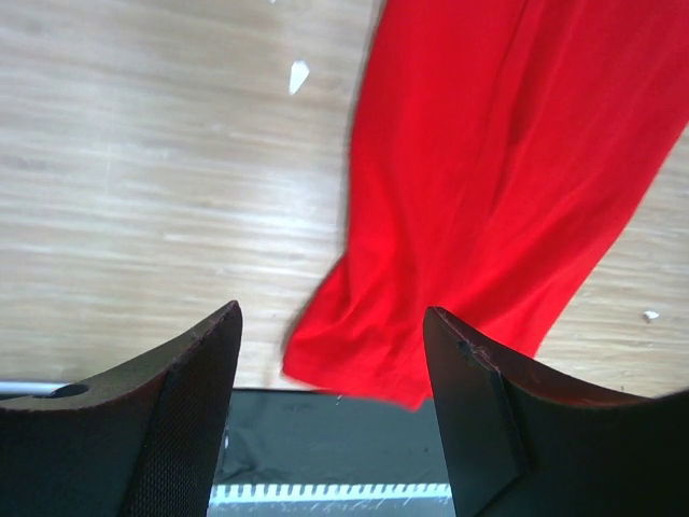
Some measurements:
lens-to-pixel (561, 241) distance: 30 centimetres
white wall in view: no
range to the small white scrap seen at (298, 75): 23 centimetres
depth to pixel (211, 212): 26 centimetres
